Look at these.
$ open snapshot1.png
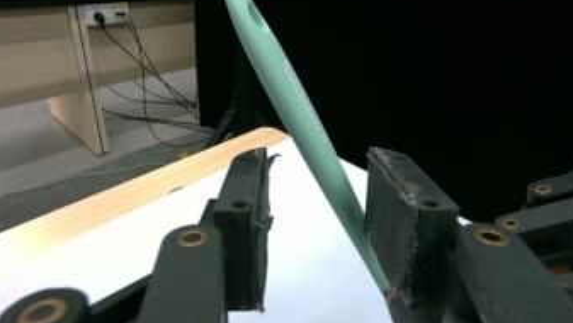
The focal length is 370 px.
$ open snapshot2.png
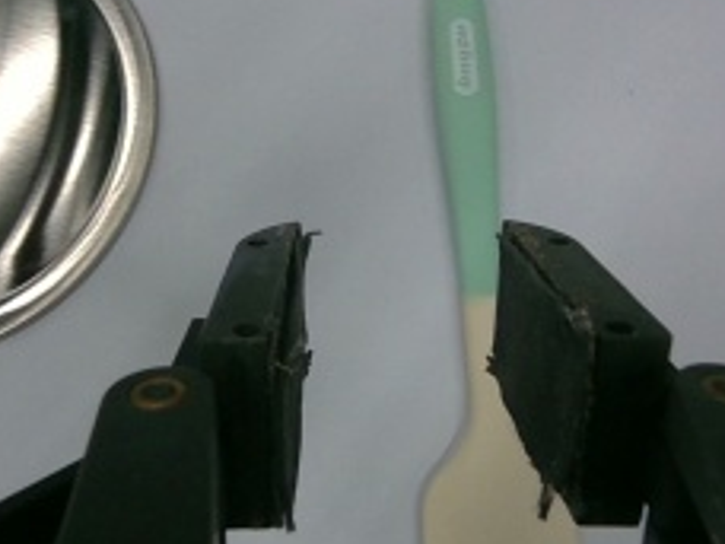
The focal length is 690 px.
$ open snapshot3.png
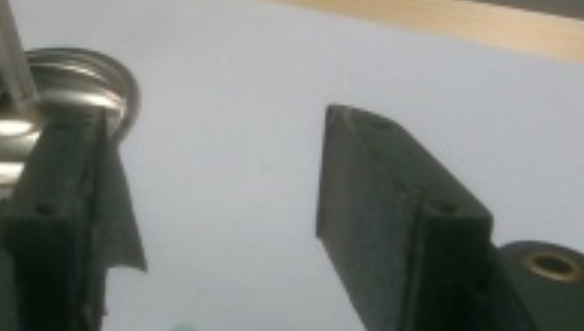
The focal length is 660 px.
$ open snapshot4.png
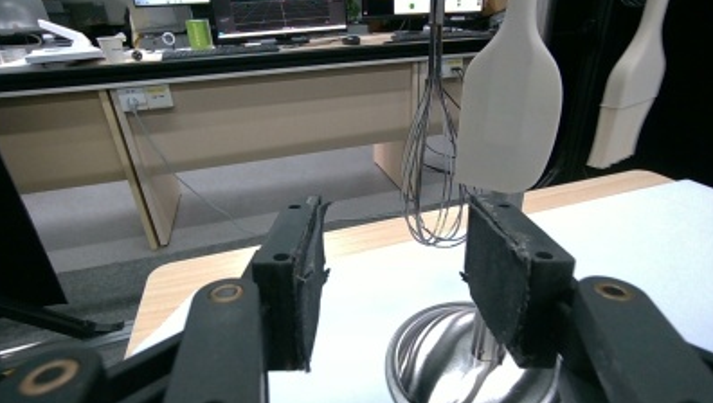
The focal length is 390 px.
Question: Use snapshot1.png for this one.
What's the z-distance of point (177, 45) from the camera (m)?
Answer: 1.775 metres

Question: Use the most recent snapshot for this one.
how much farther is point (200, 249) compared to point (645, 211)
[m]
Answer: 1.188 metres

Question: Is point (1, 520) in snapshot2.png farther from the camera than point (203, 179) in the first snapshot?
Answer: No

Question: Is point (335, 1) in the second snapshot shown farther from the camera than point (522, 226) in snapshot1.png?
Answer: Yes

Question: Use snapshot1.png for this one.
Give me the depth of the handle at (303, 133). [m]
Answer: 0.123 metres

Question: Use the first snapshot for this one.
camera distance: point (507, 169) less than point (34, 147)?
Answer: Yes

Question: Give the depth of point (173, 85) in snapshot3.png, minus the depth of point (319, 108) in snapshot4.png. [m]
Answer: -1.221 metres

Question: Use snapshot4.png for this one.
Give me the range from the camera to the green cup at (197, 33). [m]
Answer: 1.779 metres

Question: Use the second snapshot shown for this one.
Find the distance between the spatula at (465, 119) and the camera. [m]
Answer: 0.200 metres

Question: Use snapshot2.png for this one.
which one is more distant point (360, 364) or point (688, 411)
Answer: Point (360, 364)

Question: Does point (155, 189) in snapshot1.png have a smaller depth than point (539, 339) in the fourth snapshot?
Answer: No

